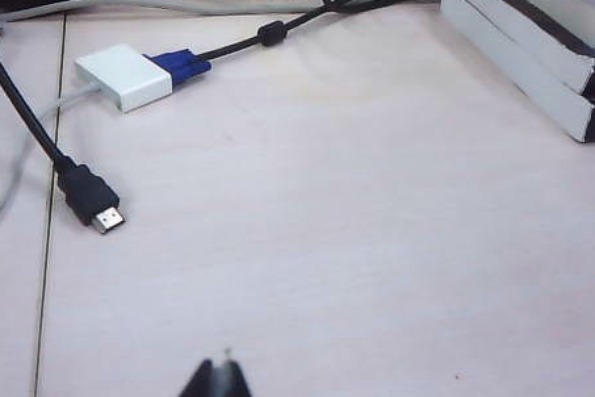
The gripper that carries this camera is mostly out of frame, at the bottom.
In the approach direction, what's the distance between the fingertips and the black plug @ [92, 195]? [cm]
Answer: 18.2 cm.
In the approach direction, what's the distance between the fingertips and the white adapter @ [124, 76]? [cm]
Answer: 29.6 cm.
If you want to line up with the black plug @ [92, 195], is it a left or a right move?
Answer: Left.
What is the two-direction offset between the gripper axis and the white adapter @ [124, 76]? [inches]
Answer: 3.7 in to the left, 2.9 in down.
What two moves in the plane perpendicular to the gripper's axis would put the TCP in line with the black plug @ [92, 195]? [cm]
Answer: 8.5 cm to the left, 8.9 cm down.
